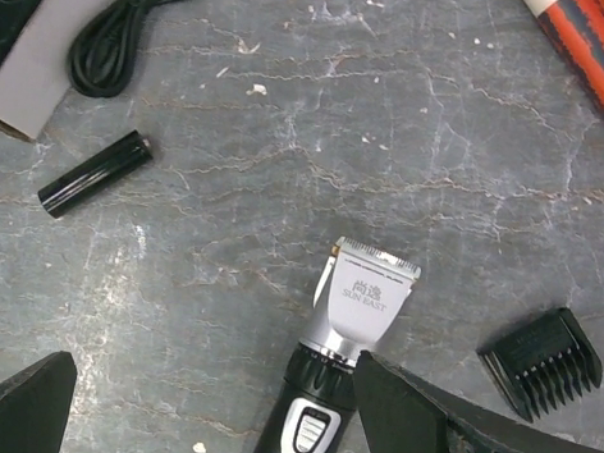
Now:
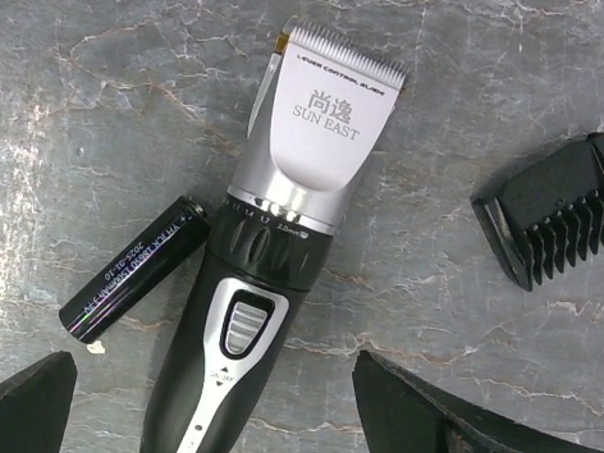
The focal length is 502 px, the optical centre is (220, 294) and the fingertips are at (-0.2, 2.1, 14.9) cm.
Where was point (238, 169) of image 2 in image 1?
[307, 326]
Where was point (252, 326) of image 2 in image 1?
[315, 433]
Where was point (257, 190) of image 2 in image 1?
[319, 341]
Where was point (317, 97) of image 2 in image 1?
[358, 284]
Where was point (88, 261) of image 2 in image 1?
[200, 384]
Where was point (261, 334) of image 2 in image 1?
[321, 439]
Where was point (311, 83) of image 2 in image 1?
[354, 276]
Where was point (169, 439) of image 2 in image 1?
out of view
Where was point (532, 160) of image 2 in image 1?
[520, 325]
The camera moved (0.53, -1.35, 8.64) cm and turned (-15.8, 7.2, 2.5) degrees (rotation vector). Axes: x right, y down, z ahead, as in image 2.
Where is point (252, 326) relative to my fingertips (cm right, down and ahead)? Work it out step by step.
Same point in image 1: (315, 433)
Lens distortion: small
With the camera's turn undone = (315, 433) rotated by (15.8, -7.2, -2.5) degrees = (251, 287)
Parallax in y = 287 - 326 = -39 px
Pixels from centre = 287 - 294 = -7 px
Depth = (focal length * move down - pixels from centre * move ahead) / parallax = (502 * (-1.35) - (-7) * 8.64) / (-39) = (-677.7 - (-60.48)) / (-39) = -617.22 / (-39) = 15.8 cm
Right of the camera = (x - centre x) * depth / focal length = (252 - 220) * 15.8 / 502 = 1.0 cm
Down from the camera = (y - centre y) * depth / focal length = (326 - 294) * 15.8 / 502 = 1.0 cm
Offset = (right, down, depth) - fingertips = (1.0, 1.0, 15.8) - (-0.2, 2.1, 14.9) = (1.2, -1.1, 0.9) cm
Would the fingertips close on that exact spot? maybe
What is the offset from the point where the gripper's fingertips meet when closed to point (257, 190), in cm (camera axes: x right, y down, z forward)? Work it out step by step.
Same point in image 1: (319, 341)
Lens distortion: small
With the camera's turn undone = (319, 341) rotated by (15.8, -7.2, -2.5) degrees = (254, 199)
Parallax in y = 199 - 190 = 9 px, too small to triangulate
Estimated depth ~ 15.4 cm
Right of the camera = (x - centre x) * depth / focal length = (257 - 220) * 15.4 / 502 = 1.1 cm
Down from the camera = (y - centre y) * depth / focal length = (190 - 294) * 15.4 / 502 = -3.2 cm
Offset = (right, down, depth) - fingertips = (1.1, -3.2, 15.4) - (-0.2, 2.1, 14.9) = (1.3, -5.3, 0.5) cm
Would the fingertips close on that exact spot? no
